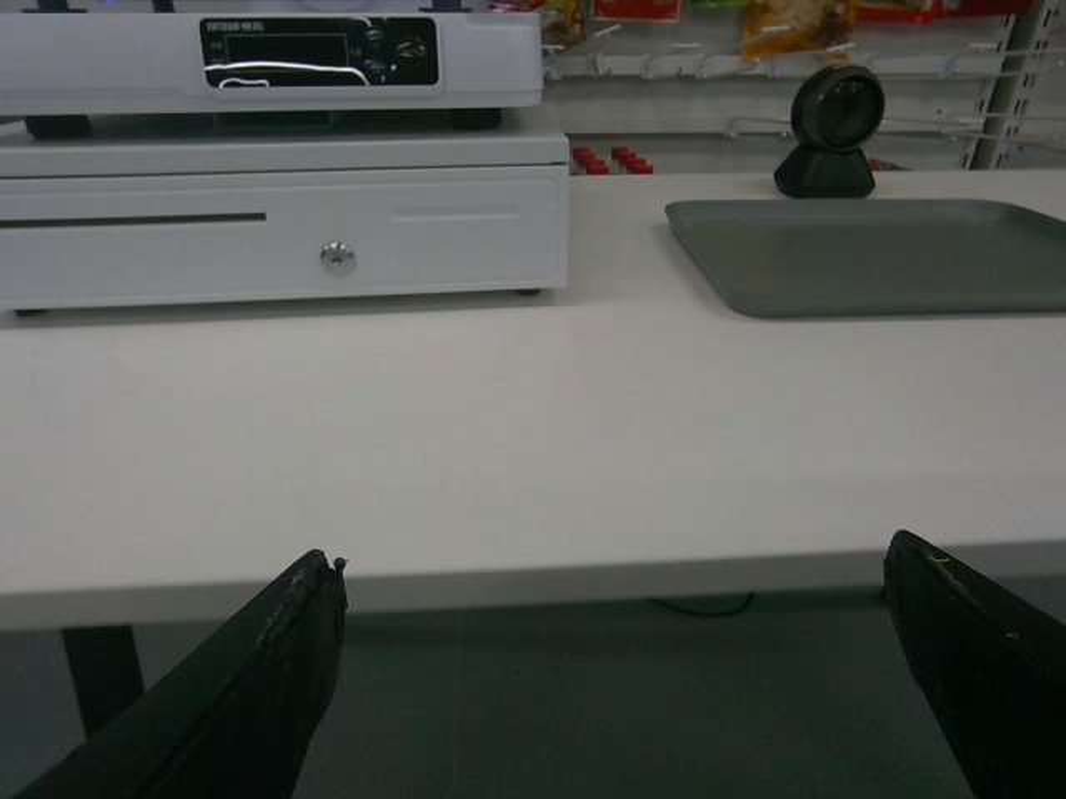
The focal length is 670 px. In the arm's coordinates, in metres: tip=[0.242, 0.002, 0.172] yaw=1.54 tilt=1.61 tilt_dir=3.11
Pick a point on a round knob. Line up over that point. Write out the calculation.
Round knob: at (338, 258)
Going straight down, the gripper lands: below the picture
Gap right in the picture: about -0.144 m
Gap up in the picture: about 0.369 m
Picture right, in the arm's axes = (cos(yaw), sin(yaw)) = (cos(1.54), sin(1.54)) = (0.031, 1.000)
Picture up, in the arm's axes = (-sin(yaw), cos(yaw)) = (-1.000, 0.031)
Move = gap right * picture right + gap up * picture up = -0.144 * (0.031, 1.000) + 0.369 * (-1.000, 0.031) = (-0.373, -0.133) m
Goal = tip + move = (0.242, 0.002) + (-0.373, -0.133) = (-0.131, -0.131) m
Length of the move = sqrt((-0.373)^2 + (-0.133)^2) = 0.396 m
Already lined up (within 0.02 m)? 0.396 >= 0.02, so no
